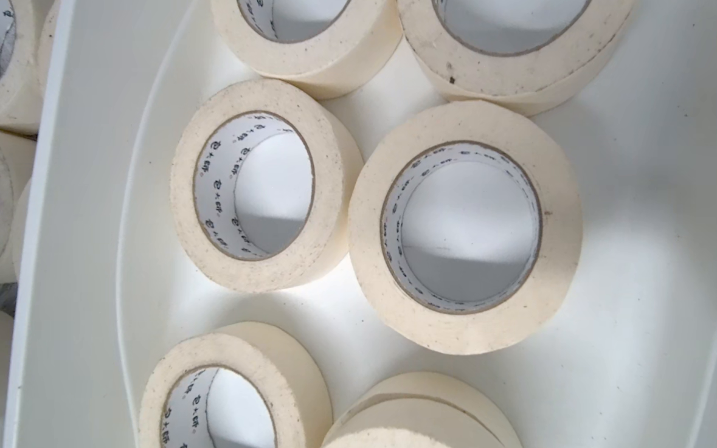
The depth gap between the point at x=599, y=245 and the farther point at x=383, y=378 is 1.6 in.
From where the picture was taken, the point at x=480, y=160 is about 8.9 in away.
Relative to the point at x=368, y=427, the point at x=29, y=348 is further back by 2.3 in.
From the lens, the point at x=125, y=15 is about 10.0 in away.
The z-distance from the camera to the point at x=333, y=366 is 10.1 in.
